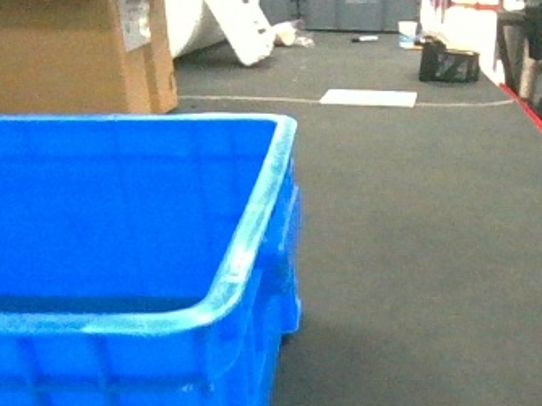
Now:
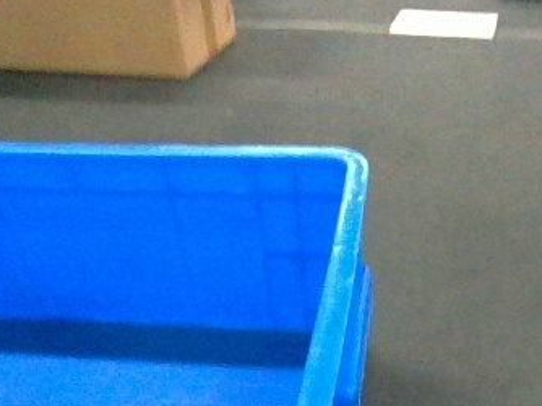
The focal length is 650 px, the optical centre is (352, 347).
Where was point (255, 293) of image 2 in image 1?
[195, 257]
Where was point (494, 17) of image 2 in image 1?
[413, 94]
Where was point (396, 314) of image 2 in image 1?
[328, 289]
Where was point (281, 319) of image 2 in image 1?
hidden
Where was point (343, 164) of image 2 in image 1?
[274, 123]
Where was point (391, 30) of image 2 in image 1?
[322, 101]
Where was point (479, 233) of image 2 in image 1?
[403, 234]
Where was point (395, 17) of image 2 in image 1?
[324, 93]
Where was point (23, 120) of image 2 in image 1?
out of view
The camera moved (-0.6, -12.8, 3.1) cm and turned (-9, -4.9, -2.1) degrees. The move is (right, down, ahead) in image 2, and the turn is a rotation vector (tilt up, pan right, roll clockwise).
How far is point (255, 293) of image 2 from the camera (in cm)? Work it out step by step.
Match in image 1: (195, 257)
Lens distortion: small
Without the rotation = (195, 257) rotated by (9, 4.9, 2.1) degrees = (254, 147)
Shift in y = 147 − 293 = -146 px
Pixels from centre = 147 − 347 = -200 px
Depth = (focal length × move down − pixels from centre × move ahead) ÷ shift = (650 × (-12.8) − (-200) × 3.1) ÷ (-146) = (-8320 − (-620)) ÷ (-146) = -7700 ÷ (-146) = 52.7 cm
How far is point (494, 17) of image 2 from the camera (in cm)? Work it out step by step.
Match in image 1: (413, 94)
Lens distortion: small
Without the rotation = (413, 94) rotated by (9, 4.9, 2.1) degrees = (489, -33)
Shift in y = -33 − 17 = -50 px
Pixels from centre = -33 − 347 = -380 px
Depth = (focal length × move down − pixels from centre × move ahead) ÷ shift = (650 × (-12.8) − (-380) × 3.1) ÷ (-50) = (-8320 − (-1178)) ÷ (-50) = -7142 ÷ (-50) = 142.8 cm
